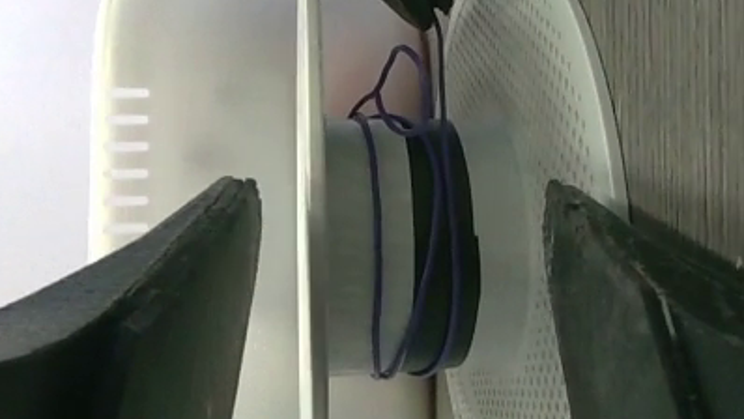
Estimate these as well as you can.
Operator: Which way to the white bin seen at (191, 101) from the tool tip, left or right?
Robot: Left
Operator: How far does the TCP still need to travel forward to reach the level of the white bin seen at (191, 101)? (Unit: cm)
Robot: 12.7 cm
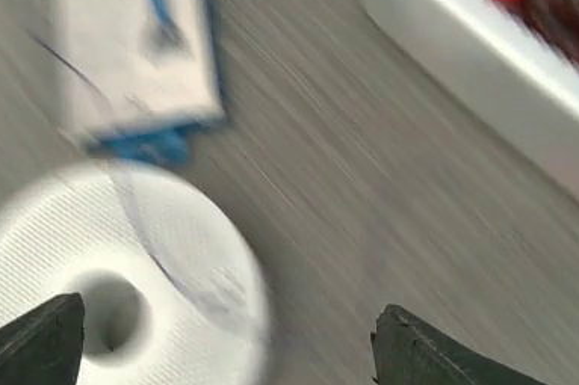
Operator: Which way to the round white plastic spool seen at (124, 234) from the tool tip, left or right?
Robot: Left
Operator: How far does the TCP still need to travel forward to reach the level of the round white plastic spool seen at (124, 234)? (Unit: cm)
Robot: 16.4 cm
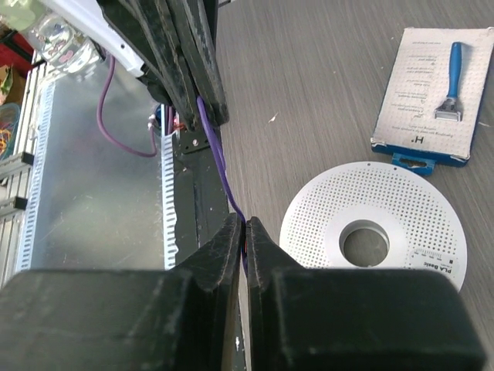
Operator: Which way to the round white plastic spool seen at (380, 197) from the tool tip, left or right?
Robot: Right
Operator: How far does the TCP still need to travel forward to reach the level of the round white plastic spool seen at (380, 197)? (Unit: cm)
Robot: 13.3 cm
